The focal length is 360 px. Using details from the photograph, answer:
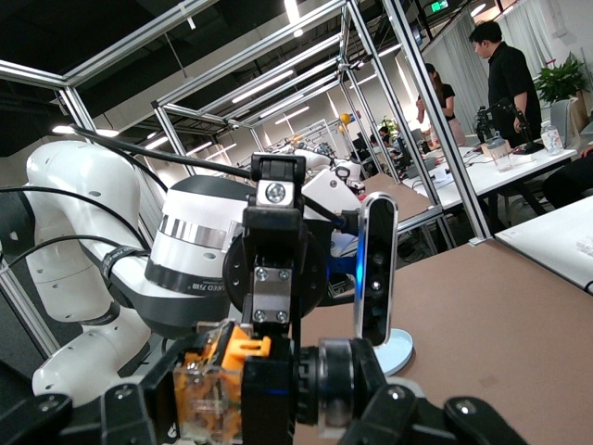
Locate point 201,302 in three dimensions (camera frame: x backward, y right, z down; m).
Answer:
(-0.295, -0.080, 0.065)

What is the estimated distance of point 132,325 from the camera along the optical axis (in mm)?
746

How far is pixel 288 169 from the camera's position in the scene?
14.4 centimetres

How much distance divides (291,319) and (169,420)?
5.8 centimetres

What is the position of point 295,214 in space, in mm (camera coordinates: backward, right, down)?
(-132, -1, -3)

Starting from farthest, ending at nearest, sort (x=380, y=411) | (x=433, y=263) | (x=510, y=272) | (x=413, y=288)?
(x=433, y=263) > (x=413, y=288) > (x=510, y=272) > (x=380, y=411)

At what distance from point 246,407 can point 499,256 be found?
46.58 inches

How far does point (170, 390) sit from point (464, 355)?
80.0 centimetres

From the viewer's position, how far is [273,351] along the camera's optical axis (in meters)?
0.13

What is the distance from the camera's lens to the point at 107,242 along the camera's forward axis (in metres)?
0.38

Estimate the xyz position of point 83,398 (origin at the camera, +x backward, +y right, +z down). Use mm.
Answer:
(-639, -387, 313)

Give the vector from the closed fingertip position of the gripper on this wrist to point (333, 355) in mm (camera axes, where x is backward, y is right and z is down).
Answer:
(33, 23, -12)

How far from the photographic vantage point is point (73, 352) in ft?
2.17

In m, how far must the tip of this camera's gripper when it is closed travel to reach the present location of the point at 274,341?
0.03

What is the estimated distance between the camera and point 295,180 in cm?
14.2

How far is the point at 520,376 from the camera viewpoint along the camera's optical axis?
659 millimetres

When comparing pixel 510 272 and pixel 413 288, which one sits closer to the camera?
pixel 510 272

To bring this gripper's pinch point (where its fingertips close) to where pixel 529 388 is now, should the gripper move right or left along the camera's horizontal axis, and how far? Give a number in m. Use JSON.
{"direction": "right", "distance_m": 0.418}

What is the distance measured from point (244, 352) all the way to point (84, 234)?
34.1 cm

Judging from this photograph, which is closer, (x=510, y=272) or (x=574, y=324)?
(x=574, y=324)

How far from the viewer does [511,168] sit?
1987 mm

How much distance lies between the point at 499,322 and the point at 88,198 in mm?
860

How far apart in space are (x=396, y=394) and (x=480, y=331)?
843 mm

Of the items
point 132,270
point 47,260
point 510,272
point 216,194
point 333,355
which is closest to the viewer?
point 333,355

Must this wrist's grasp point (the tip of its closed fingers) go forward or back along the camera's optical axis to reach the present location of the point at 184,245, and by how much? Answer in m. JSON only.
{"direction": "forward", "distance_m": 0.130}

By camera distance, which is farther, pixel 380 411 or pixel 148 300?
pixel 148 300

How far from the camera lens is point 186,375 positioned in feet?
0.40
